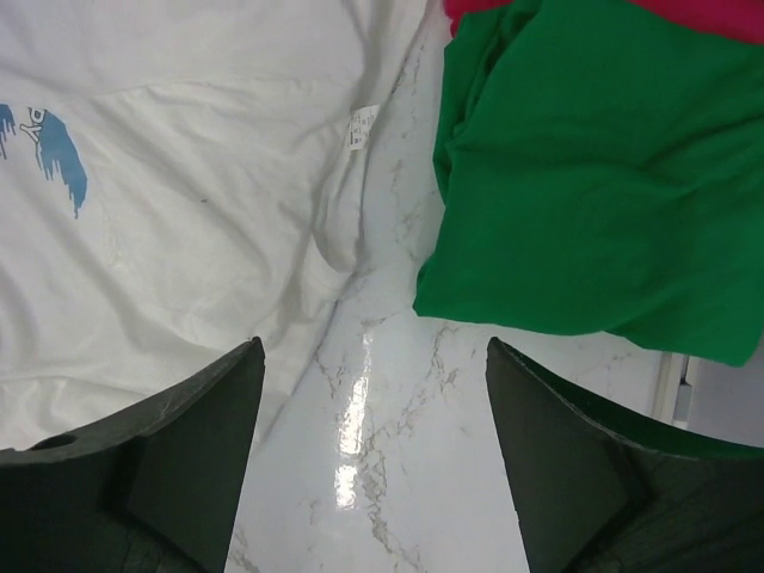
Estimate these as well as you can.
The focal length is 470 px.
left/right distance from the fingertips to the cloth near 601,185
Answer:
Something like 12.7 cm to the right.
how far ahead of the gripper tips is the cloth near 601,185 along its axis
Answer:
The cloth near 601,185: 13.1 cm.
